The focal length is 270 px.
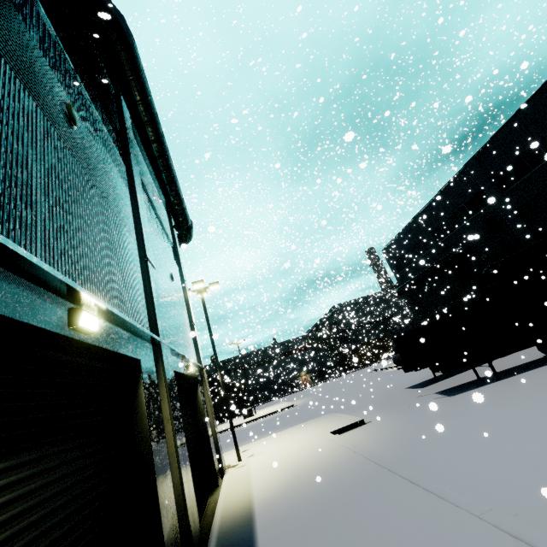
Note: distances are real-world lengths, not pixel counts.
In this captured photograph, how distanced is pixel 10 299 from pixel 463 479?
30.0 ft

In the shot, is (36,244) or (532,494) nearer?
(36,244)

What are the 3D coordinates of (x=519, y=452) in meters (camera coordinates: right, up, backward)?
(6.03, -4.39, -6.71)

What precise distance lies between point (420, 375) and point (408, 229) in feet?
56.2

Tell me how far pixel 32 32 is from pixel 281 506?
38.3 ft

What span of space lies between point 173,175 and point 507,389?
59.3 feet

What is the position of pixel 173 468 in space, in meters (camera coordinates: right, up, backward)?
(-2.18, -4.28, -5.99)

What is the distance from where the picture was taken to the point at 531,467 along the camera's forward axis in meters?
5.99

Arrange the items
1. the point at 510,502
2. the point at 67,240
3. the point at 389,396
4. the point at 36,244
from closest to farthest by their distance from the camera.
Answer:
the point at 36,244 < the point at 67,240 < the point at 510,502 < the point at 389,396

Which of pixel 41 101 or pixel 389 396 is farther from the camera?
pixel 389 396

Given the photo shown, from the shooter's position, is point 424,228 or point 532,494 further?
point 424,228

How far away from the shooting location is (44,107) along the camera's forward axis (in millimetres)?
4363

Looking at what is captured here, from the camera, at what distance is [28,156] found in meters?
3.58

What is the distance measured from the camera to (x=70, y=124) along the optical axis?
16.7 ft

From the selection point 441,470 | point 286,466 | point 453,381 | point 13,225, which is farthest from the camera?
point 453,381

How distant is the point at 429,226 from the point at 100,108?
101 feet

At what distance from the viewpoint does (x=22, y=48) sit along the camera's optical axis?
415 cm

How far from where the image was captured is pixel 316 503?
6.98 meters

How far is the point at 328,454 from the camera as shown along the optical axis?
1050 cm

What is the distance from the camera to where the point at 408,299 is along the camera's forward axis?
35.6m

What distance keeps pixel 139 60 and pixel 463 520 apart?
14.1 m

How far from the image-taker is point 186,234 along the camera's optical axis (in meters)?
17.8

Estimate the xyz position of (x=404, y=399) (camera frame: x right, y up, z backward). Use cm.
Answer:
(803, -772, -1675)
